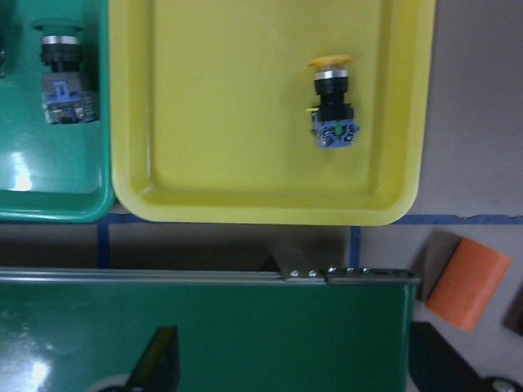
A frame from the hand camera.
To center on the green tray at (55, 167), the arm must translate left.
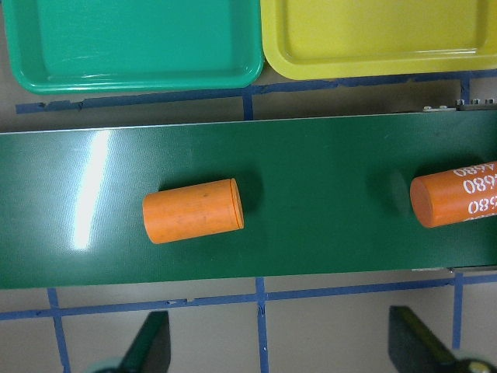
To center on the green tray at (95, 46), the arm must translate left.
